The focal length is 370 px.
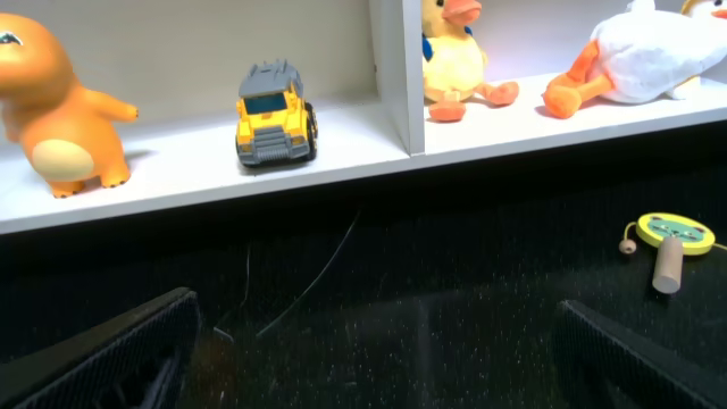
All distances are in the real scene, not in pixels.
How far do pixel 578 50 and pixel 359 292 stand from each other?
385mm

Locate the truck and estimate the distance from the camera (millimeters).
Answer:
[274,114], 297 millimeters

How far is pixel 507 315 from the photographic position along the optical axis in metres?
0.270

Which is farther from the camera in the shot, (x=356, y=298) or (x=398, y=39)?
(x=356, y=298)

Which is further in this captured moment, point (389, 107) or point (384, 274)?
point (389, 107)

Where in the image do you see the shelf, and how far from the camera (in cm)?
(194, 170), 32.8 cm

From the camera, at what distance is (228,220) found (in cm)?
42.2

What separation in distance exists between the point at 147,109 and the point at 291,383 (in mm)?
373

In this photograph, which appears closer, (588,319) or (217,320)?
(588,319)

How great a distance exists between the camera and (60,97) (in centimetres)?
28.0

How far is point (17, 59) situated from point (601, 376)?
0.356 meters

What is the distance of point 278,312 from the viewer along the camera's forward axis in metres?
0.300

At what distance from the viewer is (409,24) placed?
0.246 meters

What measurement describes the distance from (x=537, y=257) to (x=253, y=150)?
0.835 feet

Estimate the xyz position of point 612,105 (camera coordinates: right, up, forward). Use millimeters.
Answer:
(240, 93, 340)

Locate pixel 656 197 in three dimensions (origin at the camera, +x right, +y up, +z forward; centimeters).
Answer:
(30.0, 0.8, 36.4)

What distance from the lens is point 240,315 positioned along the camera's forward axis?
11.91 inches

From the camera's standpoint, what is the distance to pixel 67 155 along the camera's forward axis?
29.2 cm

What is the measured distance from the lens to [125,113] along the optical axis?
32.1 centimetres
